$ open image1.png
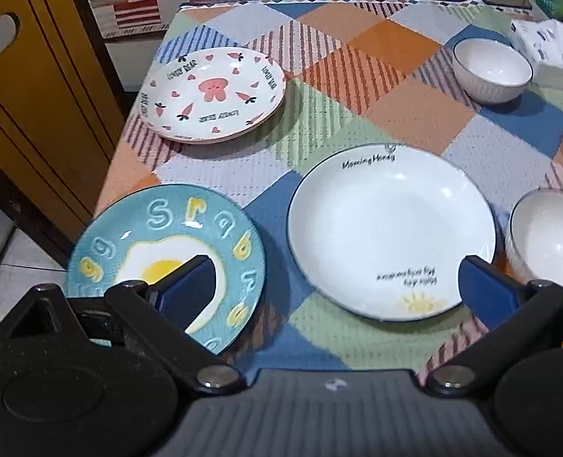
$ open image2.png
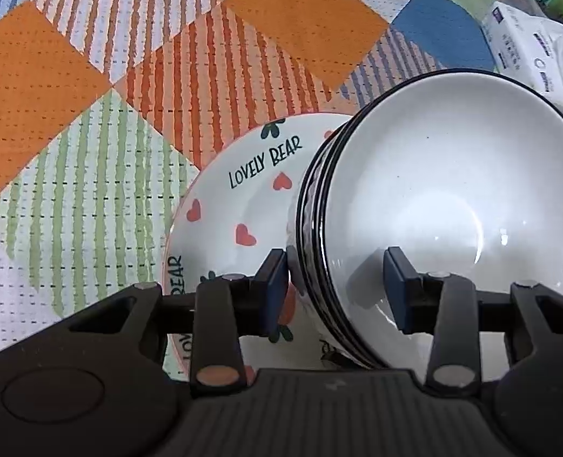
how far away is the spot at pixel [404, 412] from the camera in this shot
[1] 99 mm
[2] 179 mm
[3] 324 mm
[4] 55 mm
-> 4
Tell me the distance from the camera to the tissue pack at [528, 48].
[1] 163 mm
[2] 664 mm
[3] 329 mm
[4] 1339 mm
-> 3
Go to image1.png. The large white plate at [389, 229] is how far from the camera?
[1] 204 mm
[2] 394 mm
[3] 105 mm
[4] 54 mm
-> 2
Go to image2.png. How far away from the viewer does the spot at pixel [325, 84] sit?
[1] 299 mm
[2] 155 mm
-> 1
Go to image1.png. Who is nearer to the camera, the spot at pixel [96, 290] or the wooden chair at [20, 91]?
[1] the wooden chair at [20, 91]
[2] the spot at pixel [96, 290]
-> 2
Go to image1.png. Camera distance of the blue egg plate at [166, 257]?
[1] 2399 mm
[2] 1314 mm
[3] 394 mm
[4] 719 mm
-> 3
